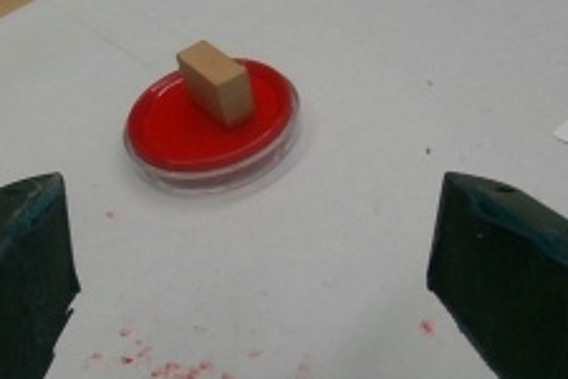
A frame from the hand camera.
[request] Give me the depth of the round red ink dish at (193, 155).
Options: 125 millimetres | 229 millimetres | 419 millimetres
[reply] 229 millimetres
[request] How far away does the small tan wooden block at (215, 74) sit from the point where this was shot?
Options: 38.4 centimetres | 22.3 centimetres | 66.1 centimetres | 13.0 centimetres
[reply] 22.3 centimetres
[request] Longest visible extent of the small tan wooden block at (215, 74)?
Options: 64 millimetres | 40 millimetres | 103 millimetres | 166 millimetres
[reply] 40 millimetres
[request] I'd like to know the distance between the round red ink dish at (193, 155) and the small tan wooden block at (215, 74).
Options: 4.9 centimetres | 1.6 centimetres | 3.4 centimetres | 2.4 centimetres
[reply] 3.4 centimetres
